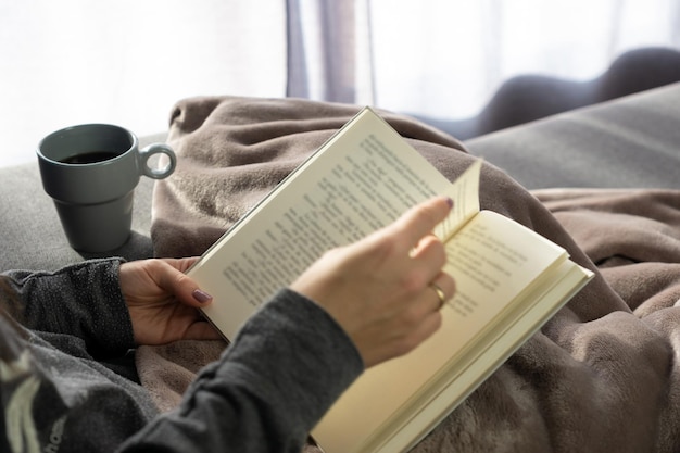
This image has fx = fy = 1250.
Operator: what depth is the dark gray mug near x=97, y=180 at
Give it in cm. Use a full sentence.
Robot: Seen from the camera, the dark gray mug near x=97, y=180 lies at a depth of 96.8 cm.
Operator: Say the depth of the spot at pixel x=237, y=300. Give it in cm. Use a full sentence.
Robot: The estimated depth of the spot at pixel x=237, y=300 from the camera is 87.2 cm.
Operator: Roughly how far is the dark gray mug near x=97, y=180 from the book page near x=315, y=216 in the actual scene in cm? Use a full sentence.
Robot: The direct distance between the dark gray mug near x=97, y=180 and the book page near x=315, y=216 works out to 20.9 cm.
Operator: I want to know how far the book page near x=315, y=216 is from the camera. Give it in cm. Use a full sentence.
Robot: Measured from the camera, the book page near x=315, y=216 is 85.1 cm away.
